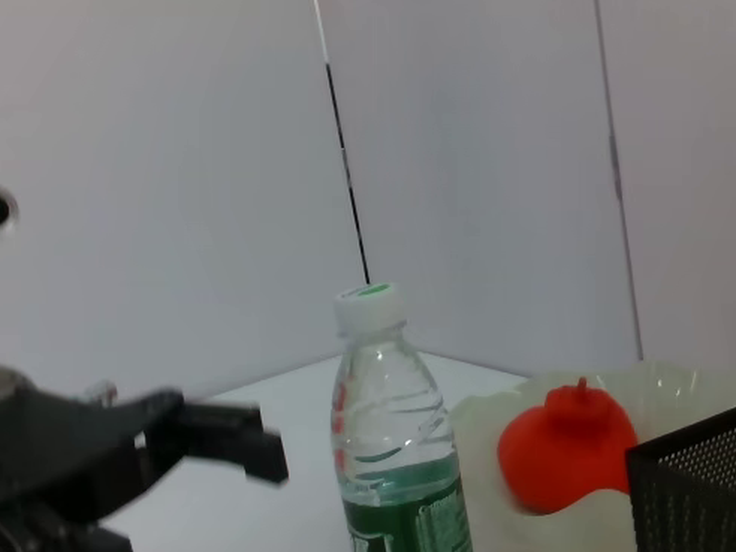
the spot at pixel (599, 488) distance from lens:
21 inches.
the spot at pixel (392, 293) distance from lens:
17 inches.
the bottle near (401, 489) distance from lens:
17 inches.
